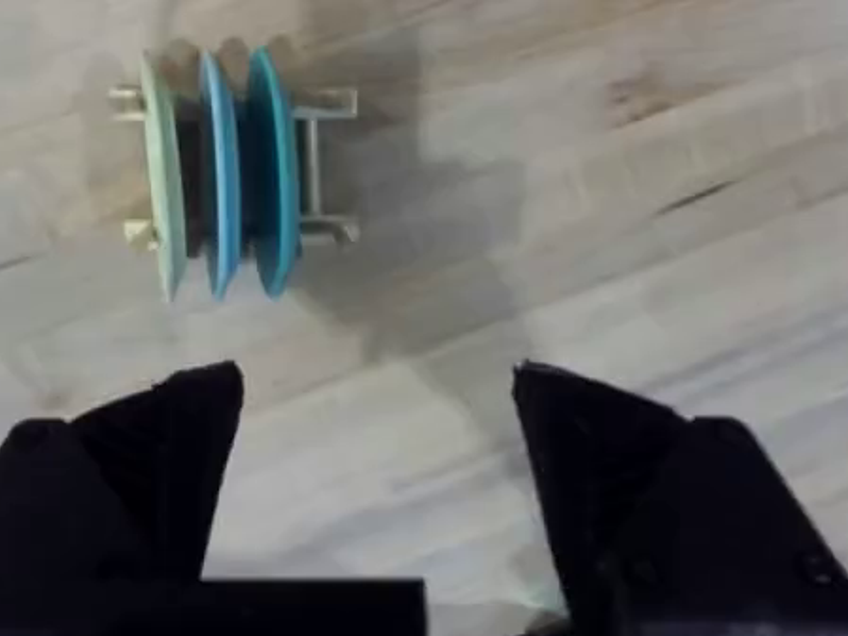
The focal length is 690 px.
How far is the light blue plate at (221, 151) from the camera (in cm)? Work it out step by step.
Physical size ≈ 9.5 cm
Edges: (220, 66), (223, 295)
Size in the image = √((223 - 220)² + (295 - 66)²) = 229 px
Depth = focal length · physical size / size in the image = 690 · 9.5 / 229 = 28.6 cm
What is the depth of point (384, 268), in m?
0.414
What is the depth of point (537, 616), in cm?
51.0
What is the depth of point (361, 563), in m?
0.474
